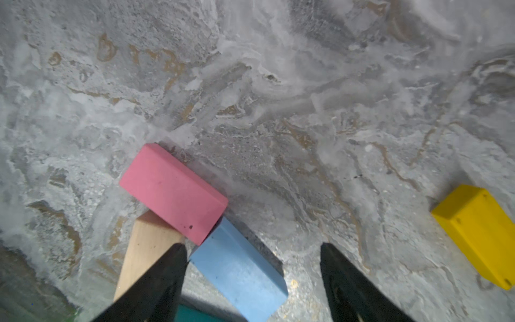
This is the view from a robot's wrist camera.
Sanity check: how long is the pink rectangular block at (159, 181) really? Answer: The span of the pink rectangular block at (159, 181) along its longest direction is 6.0 centimetres.
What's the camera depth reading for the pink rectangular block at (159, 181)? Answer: The range from the camera to the pink rectangular block at (159, 181) is 10.9 centimetres.
